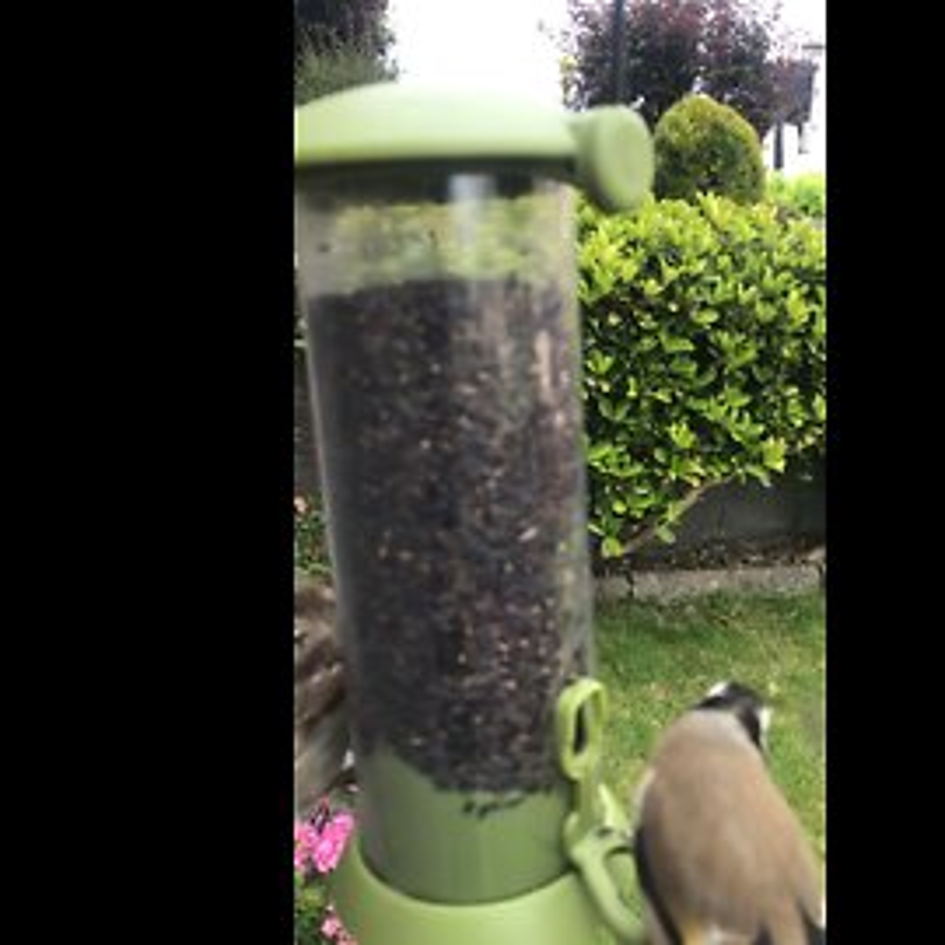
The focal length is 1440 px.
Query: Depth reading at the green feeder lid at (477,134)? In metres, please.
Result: 0.374 metres.
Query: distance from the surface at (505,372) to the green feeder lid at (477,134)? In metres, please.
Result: 0.071 metres or so.
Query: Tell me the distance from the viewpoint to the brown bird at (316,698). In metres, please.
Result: Around 0.455 metres.
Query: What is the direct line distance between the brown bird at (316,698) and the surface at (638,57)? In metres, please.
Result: Close to 0.219 metres.
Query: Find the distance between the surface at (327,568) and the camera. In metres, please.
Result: The surface at (327,568) sits about 0.438 metres away.
